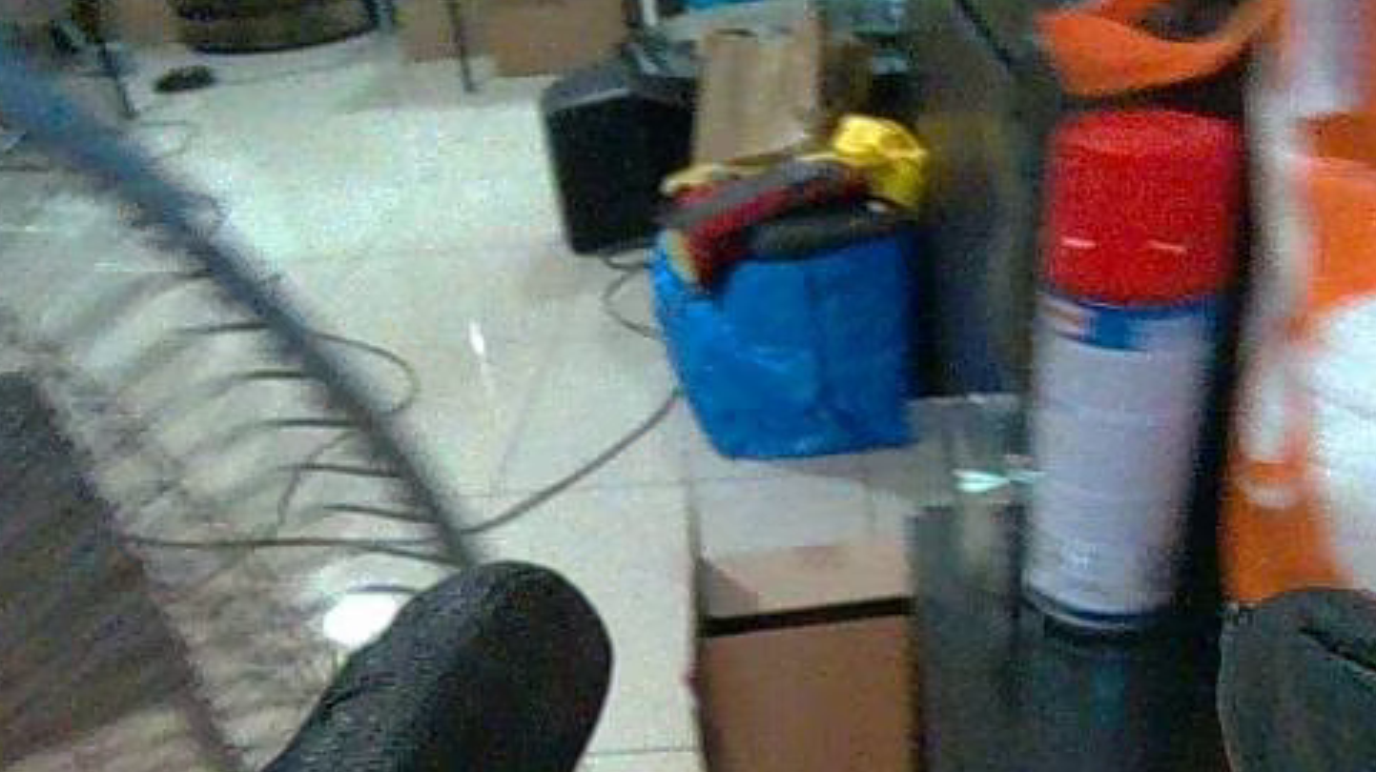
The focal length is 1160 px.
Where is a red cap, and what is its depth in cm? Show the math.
Pixel: (1142, 187)
Opposite edges: (1142, 110), (1142, 301)
Size in the image = 301 − 110 = 191 px
Real size ≈ 6.2 cm
Distance from the camera = focal length × real size ÷ size in the image = 1160 × 6.2 ÷ 191 = 37.7 cm
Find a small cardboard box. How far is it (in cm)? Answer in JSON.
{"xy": [808, 630], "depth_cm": 91.7}
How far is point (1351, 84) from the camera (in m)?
0.293
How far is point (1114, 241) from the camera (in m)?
0.374
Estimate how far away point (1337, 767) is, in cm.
8.0
